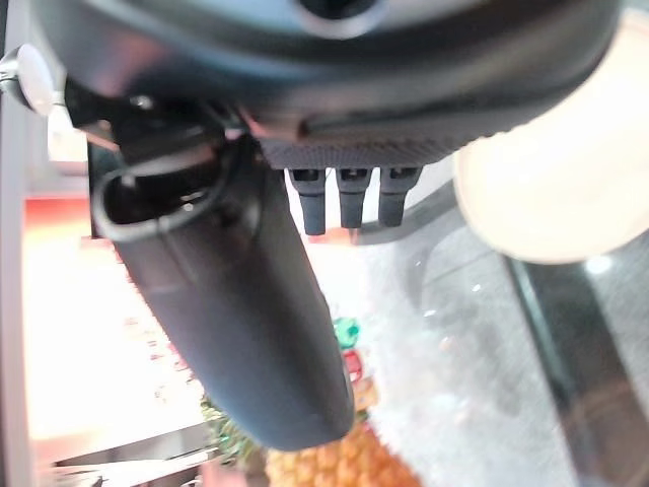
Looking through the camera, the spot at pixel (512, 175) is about 27.0 cm away.
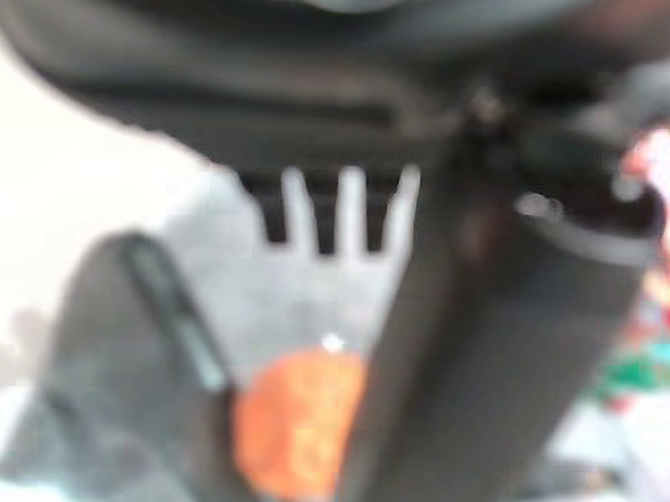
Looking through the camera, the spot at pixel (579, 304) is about 5.1 cm away.
